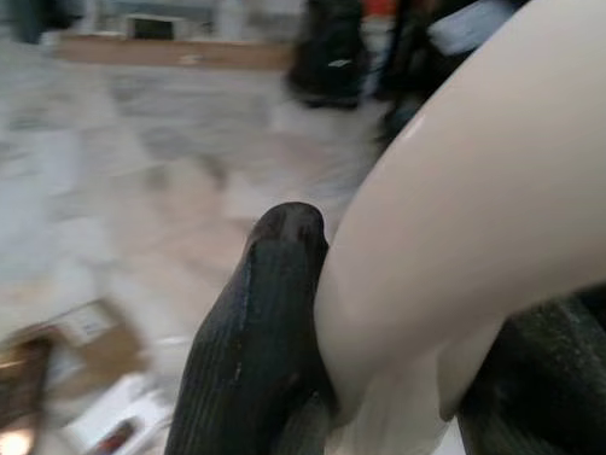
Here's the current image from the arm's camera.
The point at 415,171 or the point at 149,449: which one is farther away from the camera? the point at 149,449
Tell me the distance between the camera and the point at 391,309. Answer in centimetres. about 8.6 centimetres
The point at 438,187 — depth (centimetres)? about 8.1 centimetres
Assess if the point at 383,261 is at a larger distance from the camera than the point at 123,367. Answer yes or no. no
Estimate the real-world distance between the point at 149,449 and the point at 7,336. Answer in centimetres. about 37.6 centimetres
